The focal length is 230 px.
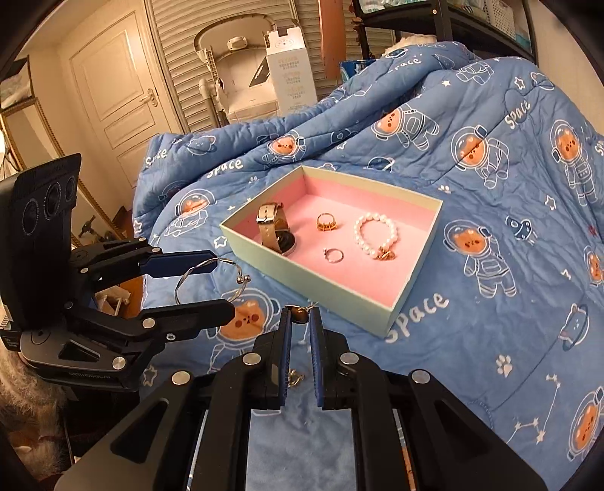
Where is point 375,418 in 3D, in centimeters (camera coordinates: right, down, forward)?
(2.1, 4.6, 5.1)

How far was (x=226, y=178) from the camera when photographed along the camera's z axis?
0.38 metres

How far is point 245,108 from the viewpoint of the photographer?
3.356ft

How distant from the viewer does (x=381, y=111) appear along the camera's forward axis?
13.53 inches

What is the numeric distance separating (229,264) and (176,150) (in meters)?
0.28

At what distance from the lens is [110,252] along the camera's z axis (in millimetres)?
136

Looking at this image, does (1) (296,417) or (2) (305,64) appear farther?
(2) (305,64)

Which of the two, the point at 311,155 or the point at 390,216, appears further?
the point at 311,155

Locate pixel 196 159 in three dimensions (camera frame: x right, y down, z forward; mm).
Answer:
(-193, -175, 369)

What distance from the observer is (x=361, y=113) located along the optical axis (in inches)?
13.40

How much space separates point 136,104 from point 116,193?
37.38 inches

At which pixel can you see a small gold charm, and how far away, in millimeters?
[295, 378], 161 millimeters

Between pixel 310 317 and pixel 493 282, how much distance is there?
20.3 centimetres

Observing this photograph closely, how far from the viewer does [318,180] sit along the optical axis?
0.31 m

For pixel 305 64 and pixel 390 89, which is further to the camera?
pixel 305 64

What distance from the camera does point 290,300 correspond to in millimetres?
214

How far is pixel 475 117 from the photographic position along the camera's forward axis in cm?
22.5

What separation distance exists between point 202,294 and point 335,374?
199mm
